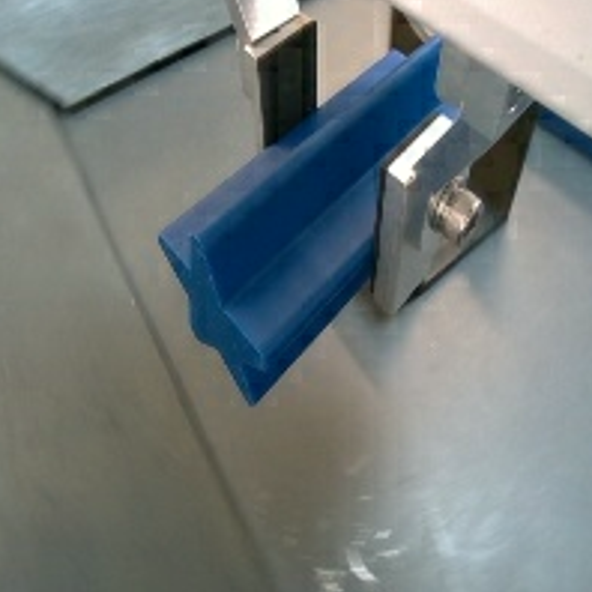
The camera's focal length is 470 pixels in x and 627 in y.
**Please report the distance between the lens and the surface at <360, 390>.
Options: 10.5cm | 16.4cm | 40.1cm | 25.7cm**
25.7cm

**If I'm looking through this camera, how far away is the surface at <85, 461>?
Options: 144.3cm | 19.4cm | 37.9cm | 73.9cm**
19.4cm

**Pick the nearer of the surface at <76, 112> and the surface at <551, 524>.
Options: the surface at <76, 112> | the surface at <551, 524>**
the surface at <551, 524>

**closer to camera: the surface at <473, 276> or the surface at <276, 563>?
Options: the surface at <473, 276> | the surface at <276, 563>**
the surface at <276, 563>

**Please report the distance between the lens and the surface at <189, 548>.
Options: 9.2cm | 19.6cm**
19.6cm

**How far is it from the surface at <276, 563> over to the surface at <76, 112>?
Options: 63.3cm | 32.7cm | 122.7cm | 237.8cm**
32.7cm

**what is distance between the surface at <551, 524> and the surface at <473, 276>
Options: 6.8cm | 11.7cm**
11.7cm

